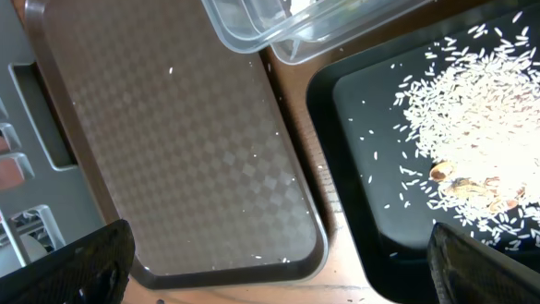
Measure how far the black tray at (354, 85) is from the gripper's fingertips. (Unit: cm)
The gap from the gripper tips to the black tray at (354, 85) is around 17.2 cm.
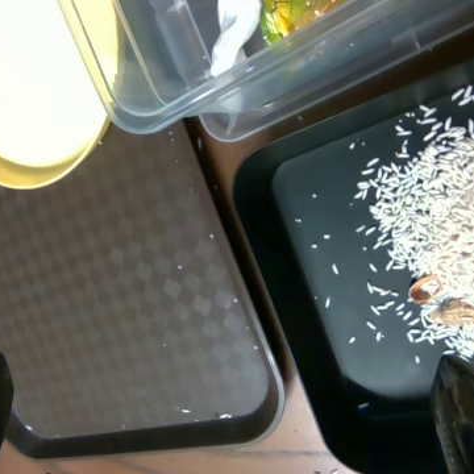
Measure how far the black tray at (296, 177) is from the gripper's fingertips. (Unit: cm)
The gap from the gripper tips to the black tray at (296, 177) is around 17.2 cm.
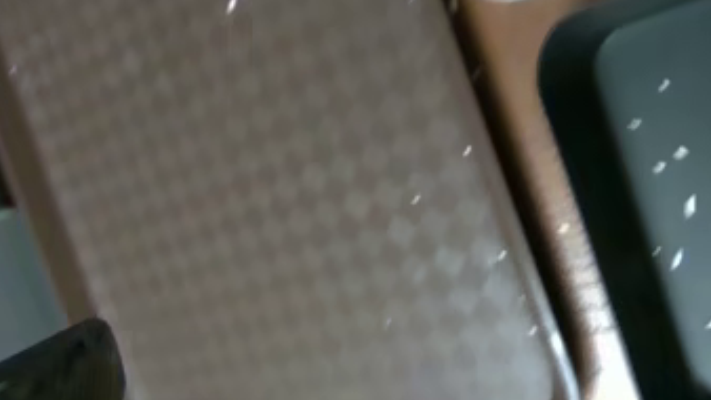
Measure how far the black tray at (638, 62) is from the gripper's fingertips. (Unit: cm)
The gap from the gripper tips to the black tray at (638, 62) is around 17.3 cm.
